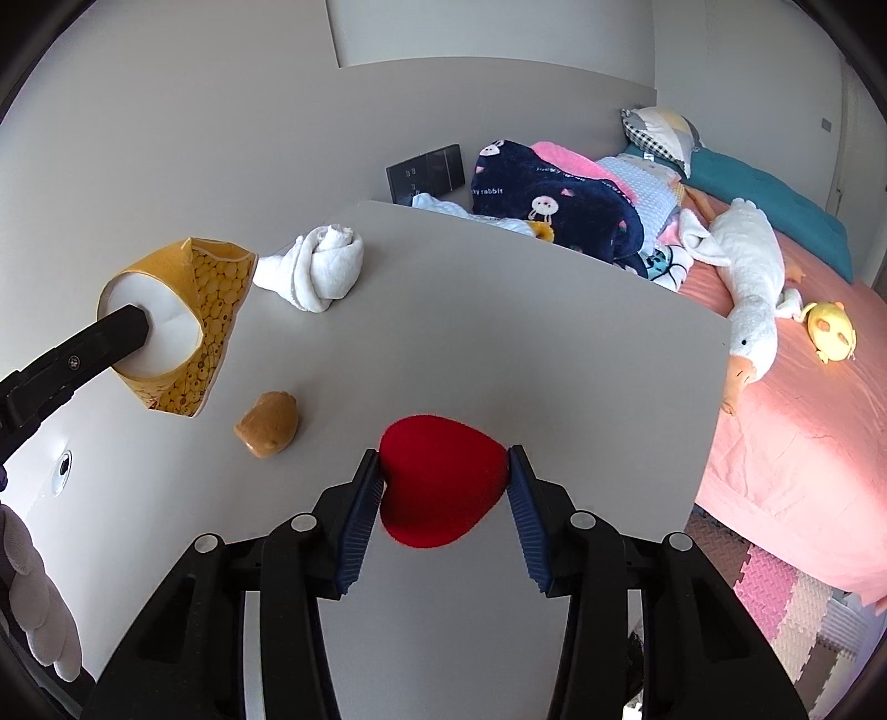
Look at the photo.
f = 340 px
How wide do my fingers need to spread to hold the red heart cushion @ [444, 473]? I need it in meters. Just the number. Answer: 0.039
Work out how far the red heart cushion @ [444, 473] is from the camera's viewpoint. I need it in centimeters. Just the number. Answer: 10.3
